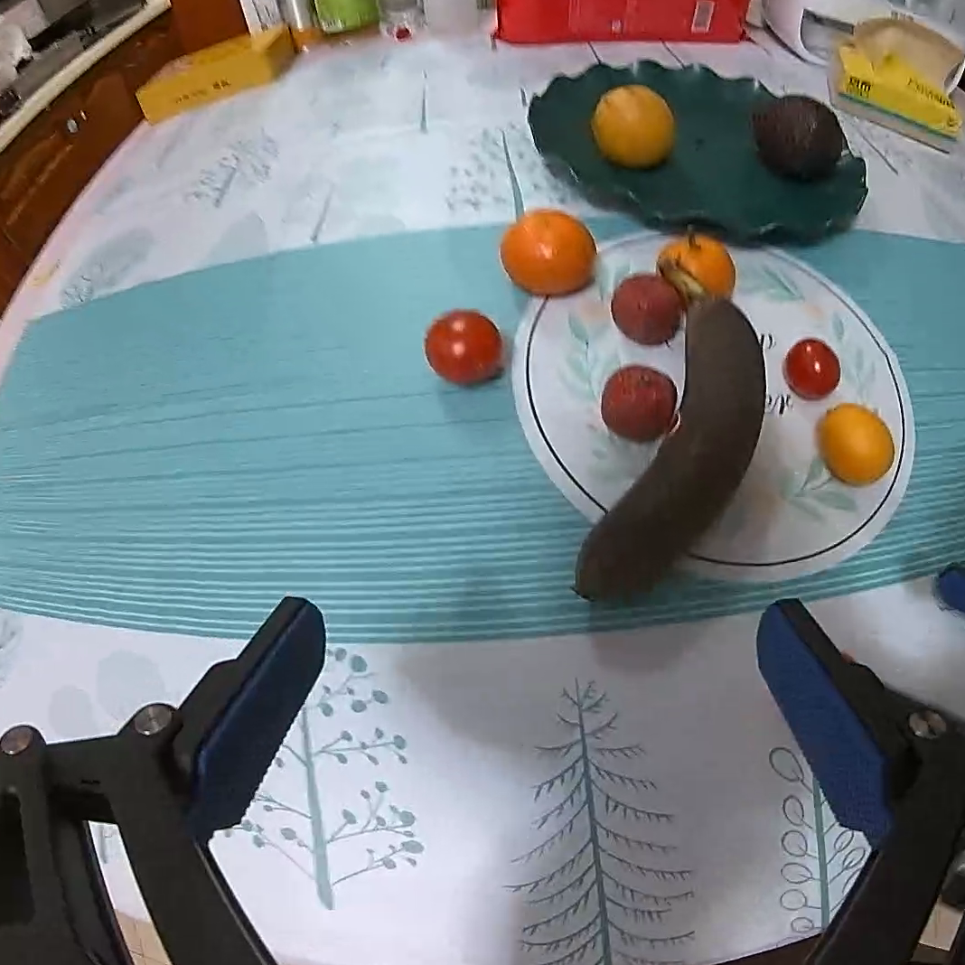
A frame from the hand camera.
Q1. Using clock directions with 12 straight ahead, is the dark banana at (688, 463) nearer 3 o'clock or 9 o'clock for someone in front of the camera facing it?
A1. 9 o'clock

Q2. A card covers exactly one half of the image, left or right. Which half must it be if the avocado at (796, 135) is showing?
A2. Left

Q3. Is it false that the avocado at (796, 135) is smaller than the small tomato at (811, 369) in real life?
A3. Yes

